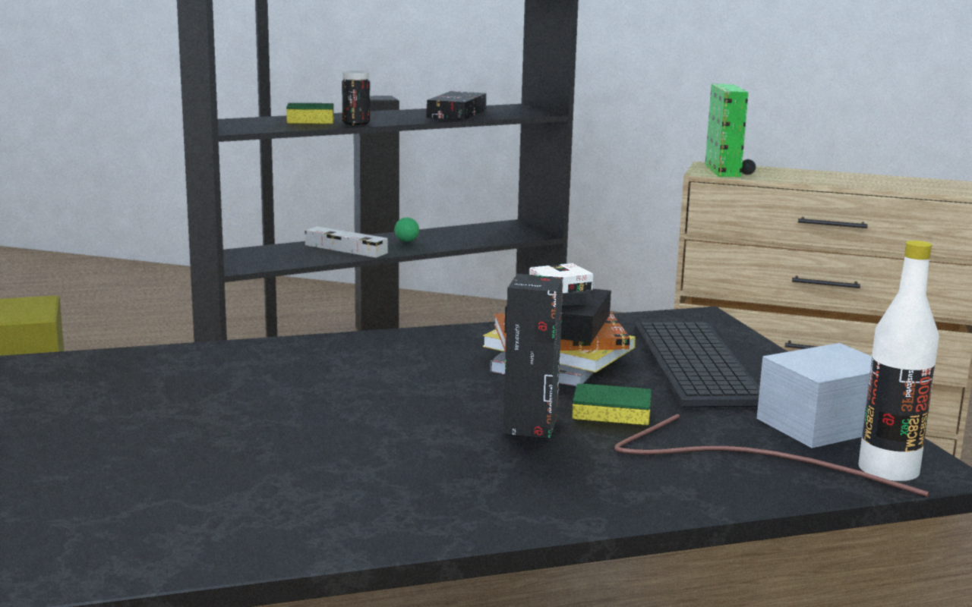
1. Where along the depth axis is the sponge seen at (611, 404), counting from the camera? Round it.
1.7 meters.
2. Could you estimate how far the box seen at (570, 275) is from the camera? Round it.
1.9 meters.
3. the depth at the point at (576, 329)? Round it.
1.8 meters.
